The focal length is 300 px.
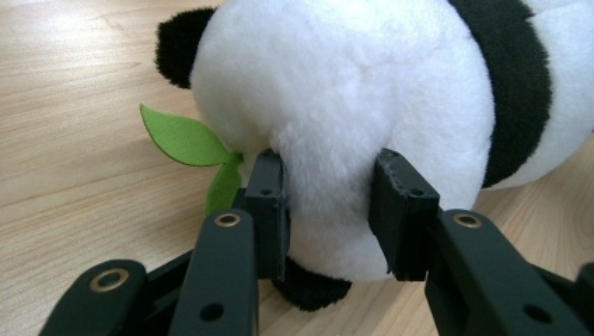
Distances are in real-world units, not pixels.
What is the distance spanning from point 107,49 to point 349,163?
0.566 ft

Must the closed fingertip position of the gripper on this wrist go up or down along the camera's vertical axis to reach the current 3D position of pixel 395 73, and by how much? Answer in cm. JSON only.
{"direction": "up", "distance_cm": 3.9}

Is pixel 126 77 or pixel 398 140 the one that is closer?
pixel 398 140

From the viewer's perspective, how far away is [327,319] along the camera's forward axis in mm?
136

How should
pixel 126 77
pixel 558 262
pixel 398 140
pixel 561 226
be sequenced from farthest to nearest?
pixel 561 226 → pixel 558 262 → pixel 126 77 → pixel 398 140

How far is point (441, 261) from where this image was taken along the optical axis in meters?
0.072

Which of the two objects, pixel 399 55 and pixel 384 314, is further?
pixel 384 314

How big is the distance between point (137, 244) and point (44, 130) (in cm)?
7.1

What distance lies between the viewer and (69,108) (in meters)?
0.150

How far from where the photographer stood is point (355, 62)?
0.101 m

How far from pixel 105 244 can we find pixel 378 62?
0.412ft

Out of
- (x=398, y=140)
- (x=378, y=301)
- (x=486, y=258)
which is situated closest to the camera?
(x=486, y=258)

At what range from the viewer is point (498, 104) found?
12.0 centimetres

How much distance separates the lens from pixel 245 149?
0.359 feet

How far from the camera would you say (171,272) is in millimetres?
68

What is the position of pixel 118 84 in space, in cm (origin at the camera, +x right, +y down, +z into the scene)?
(-10.0, -4.7, 17.0)

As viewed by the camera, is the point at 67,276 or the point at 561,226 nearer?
the point at 67,276

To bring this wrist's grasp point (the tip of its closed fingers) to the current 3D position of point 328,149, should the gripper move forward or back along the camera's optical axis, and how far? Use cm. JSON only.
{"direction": "back", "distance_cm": 2.1}

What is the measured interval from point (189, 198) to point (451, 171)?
0.114 m

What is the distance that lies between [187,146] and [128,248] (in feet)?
0.180

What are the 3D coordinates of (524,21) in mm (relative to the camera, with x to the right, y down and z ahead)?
(90, -57, 118)

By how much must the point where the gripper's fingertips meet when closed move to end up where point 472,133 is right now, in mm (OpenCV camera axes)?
(56, -19, 2)

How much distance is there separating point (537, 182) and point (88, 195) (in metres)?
0.349

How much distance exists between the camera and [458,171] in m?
0.102

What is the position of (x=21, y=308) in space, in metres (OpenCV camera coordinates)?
(-0.092, 0.047, 0.101)

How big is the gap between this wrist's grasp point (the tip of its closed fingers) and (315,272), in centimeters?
3.9

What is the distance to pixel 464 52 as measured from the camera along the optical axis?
11.2cm
